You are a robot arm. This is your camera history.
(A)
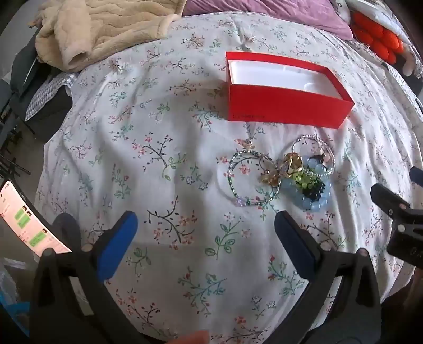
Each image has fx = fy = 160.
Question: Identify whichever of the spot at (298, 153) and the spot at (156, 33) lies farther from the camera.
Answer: The spot at (156, 33)

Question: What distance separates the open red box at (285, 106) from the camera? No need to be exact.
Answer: 17cm

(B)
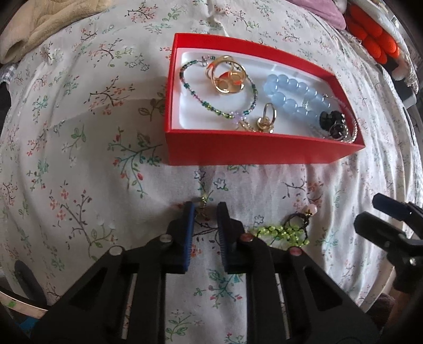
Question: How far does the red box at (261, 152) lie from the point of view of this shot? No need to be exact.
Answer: 11cm

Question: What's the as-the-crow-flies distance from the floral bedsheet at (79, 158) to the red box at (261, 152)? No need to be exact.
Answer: 15cm

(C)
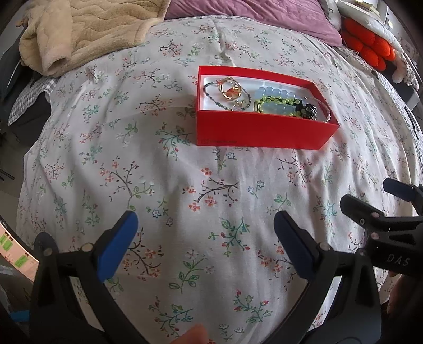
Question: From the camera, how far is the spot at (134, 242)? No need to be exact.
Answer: 14cm

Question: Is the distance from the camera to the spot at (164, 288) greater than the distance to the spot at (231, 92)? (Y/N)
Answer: N

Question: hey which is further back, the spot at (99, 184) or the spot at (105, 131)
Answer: The spot at (105, 131)

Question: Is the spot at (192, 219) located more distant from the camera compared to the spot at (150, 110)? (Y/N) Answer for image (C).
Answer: N

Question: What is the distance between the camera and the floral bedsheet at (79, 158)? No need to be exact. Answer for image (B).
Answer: 12cm

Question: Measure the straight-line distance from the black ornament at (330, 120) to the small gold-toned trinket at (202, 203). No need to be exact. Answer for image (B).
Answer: 12cm

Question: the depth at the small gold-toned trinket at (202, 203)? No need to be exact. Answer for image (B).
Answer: 12cm

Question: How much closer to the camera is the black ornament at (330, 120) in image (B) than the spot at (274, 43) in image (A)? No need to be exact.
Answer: 19cm

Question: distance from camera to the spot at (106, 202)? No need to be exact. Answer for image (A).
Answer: 18cm

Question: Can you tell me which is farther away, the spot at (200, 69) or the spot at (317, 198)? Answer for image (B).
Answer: The spot at (317, 198)

